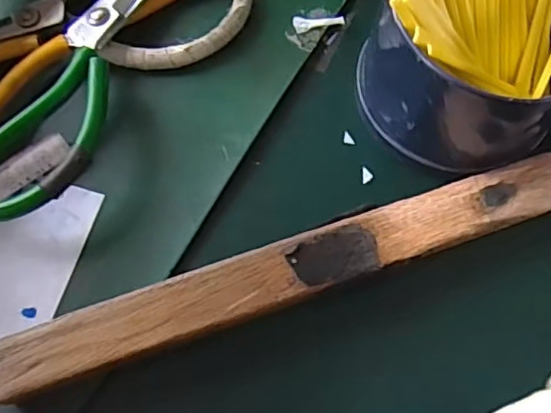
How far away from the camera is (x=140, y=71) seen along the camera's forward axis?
0.318m

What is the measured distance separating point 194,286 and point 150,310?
21mm

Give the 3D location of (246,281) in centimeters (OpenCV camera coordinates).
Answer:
(-1.3, 3.3, 26.1)

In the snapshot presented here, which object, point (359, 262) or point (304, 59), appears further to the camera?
point (304, 59)

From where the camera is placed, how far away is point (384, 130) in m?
0.298

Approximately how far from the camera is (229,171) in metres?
0.295

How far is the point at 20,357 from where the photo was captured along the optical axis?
0.246 meters

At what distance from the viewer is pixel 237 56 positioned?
0.319 meters

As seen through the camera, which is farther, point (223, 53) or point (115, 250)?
point (223, 53)

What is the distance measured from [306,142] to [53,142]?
0.418ft

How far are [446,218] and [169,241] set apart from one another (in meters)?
0.132

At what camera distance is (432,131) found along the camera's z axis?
288 mm

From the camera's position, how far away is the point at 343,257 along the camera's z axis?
0.871ft

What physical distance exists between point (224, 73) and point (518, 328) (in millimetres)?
195

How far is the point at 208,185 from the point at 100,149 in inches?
2.55

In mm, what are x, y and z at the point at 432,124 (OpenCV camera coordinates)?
(76, -40, 287)

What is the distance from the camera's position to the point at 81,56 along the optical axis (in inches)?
11.65

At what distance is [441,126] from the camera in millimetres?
286

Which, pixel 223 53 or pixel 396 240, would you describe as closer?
pixel 396 240

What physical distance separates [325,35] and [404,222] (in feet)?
0.395

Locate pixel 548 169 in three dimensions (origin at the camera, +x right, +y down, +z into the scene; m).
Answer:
(0.128, -0.017, 0.281)
